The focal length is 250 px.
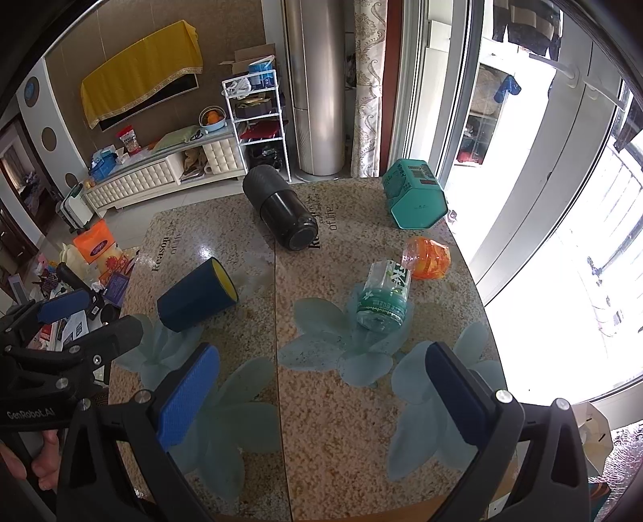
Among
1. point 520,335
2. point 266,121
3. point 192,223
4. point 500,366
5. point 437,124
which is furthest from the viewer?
point 266,121

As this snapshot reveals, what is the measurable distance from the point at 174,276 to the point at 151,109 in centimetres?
194.5

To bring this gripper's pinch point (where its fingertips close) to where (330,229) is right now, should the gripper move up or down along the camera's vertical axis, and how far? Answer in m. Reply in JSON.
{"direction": "up", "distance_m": 0.114}

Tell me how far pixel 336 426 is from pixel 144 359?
321 millimetres

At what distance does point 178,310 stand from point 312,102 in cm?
143.7

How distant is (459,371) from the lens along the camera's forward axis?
8.0 cm

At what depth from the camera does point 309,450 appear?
248mm

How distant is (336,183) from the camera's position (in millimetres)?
510

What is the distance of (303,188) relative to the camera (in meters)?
0.504

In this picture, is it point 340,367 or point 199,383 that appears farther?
point 340,367

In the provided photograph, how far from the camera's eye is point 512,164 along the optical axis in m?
1.264

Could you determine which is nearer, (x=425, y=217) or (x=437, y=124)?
(x=425, y=217)

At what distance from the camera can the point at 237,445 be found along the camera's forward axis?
0.820 feet

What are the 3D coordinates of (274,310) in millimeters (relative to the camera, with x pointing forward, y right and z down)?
(355, -73, 56)

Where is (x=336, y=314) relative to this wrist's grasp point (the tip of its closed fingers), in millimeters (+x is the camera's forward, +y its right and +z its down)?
(219, 17, 23)

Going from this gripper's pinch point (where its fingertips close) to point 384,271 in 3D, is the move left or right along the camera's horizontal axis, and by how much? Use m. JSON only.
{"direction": "right", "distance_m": 0.077}

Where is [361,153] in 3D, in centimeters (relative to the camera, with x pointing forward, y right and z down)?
(145.1, 24.1, -77.3)

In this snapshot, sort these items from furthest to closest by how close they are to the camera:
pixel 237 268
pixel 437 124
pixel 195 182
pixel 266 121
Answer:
pixel 195 182 > pixel 266 121 > pixel 437 124 > pixel 237 268

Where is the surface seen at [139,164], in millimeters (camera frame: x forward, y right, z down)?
(1426, -1482, -875)

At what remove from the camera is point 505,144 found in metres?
1.155

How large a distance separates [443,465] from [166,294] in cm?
45.8

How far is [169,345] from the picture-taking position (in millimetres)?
327

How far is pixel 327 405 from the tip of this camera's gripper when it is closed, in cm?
20.0

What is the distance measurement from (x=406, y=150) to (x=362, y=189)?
130.1 centimetres

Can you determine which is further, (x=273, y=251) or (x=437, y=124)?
(x=437, y=124)

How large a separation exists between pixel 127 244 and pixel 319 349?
6.470 feet

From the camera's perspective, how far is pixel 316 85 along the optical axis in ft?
3.736
